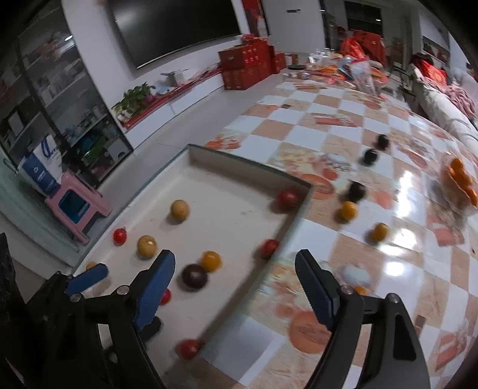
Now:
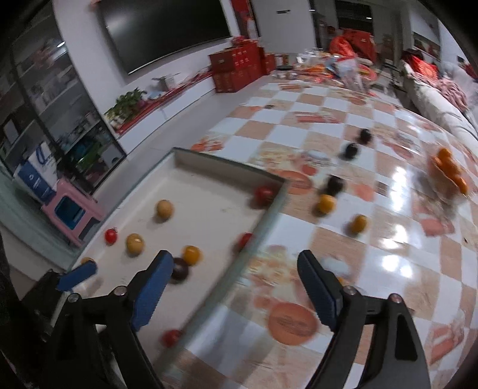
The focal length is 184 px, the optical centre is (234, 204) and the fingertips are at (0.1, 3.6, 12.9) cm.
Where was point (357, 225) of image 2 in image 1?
[378, 234]
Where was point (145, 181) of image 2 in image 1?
[157, 178]
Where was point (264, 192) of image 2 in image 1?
[287, 196]
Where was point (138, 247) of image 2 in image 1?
[150, 250]
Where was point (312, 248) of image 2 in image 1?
[335, 256]
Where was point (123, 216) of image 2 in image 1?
[133, 215]
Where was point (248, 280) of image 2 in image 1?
[270, 288]
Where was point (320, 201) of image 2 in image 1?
[342, 208]
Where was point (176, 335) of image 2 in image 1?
[193, 345]
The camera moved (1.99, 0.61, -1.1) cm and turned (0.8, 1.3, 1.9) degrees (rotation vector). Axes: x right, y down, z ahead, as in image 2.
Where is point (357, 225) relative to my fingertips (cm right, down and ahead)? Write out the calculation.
Same point in image 1: (378, 234)
Lens distortion: too large to triangulate
Estimated depth ~ 16.7 cm
Right of the camera ~ 13.4 cm
Down from the camera ~ 2.3 cm
Offset = (right, down, depth) - fingertips = (13.4, 2.3, 16.7) - (0.1, 3.6, 12.9) = (13.3, -1.3, 3.8) cm
Would closing now pinch that exact spot? no
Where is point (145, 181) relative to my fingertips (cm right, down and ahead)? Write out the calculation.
Same point in image 1: (157, 178)
Lens distortion: small
Corrected for the turn = (157, 178) rotated by (-0.8, -1.3, -1.9) degrees = (151, 183)
Shift in x = 151 - 145 = 6 px, too small to triangulate
Estimated depth ~ 26.9 cm
Right of the camera ~ -14.4 cm
Down from the camera ~ -3.8 cm
Offset = (right, down, depth) - fingertips = (-14.4, -3.8, 26.9) - (0.1, 3.6, 12.9) = (-14.5, -7.4, 14.0) cm
Would closing now pinch that exact spot? no
